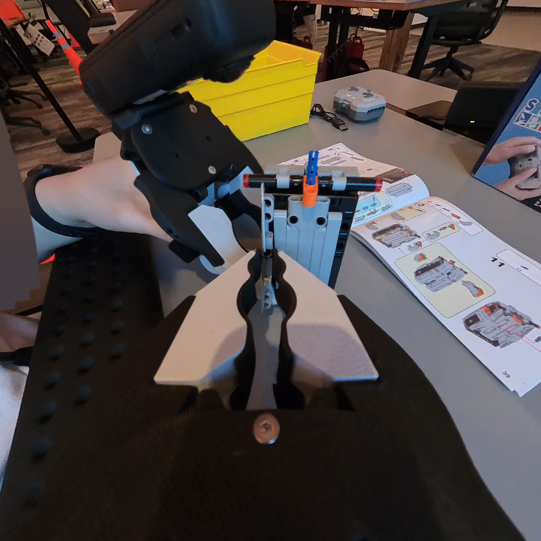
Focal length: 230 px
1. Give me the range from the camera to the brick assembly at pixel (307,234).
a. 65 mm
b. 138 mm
b
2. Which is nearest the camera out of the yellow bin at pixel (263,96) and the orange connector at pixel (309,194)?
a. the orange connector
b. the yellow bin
a
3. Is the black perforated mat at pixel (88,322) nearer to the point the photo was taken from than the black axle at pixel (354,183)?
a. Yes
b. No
b
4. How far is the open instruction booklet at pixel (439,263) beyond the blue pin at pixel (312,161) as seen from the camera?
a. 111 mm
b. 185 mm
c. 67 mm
a
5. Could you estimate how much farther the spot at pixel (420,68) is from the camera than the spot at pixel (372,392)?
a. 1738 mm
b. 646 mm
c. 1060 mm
a
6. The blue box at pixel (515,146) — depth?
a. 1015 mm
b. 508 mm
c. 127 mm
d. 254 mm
d
